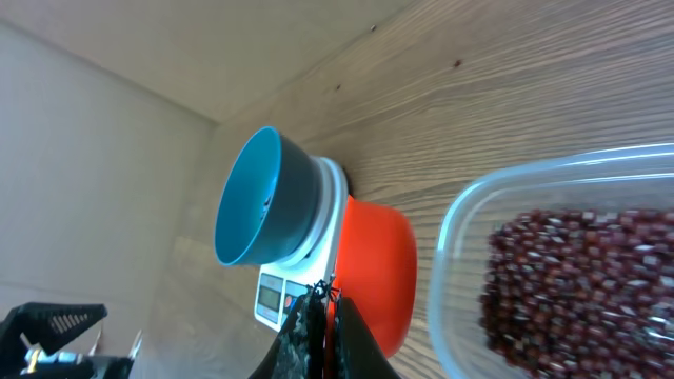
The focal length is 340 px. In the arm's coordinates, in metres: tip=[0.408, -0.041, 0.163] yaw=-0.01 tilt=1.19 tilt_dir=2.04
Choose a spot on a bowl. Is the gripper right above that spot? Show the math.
Bowl: at (616, 179)
Spot straight below the gripper: (539, 350)
Gap right in the image ≈ 0.061 m
Gap up in the image ≈ 0.061 m
Image right, in the arm's axes = (cos(yaw), sin(yaw)) = (cos(-0.01), sin(-0.01)) = (1.000, -0.010)
Image up, in the arm's axes = (-sin(yaw), cos(yaw)) = (0.010, 1.000)
Move = gap right * image right + gap up * image up = 0.061 * (1.000, -0.010) + 0.061 * (0.010, 1.000) = (0.062, 0.060) m
New position = tip + move = (0.408, -0.041) + (0.062, 0.060) = (0.470, 0.019) m
Distance to move = sqrt(0.062^2 + 0.060^2) = 0.086 m
Lined up (within 0.02 m)? 0.086 >= 0.02, so no
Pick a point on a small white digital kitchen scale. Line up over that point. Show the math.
Small white digital kitchen scale: at (296, 272)
Spot straight below the gripper: (539, 350)
Gap right in the image ≈ -0.254 m
Gap up in the image ≈ 0.104 m
Image right, in the arm's axes = (cos(yaw), sin(yaw)) = (cos(-0.01), sin(-0.01)) = (1.000, -0.010)
Image up, in the arm's axes = (-sin(yaw), cos(yaw)) = (0.010, 1.000)
Move = gap right * image right + gap up * image up = -0.254 * (1.000, -0.010) + 0.104 * (0.010, 1.000) = (-0.253, 0.107) m
New position = tip + move = (0.408, -0.041) + (-0.253, 0.107) = (0.155, 0.066) m
Distance to move = sqrt((-0.253)^2 + 0.107^2) = 0.275 m
Lined up already (within 0.02 m)? 0.275 >= 0.02, so no
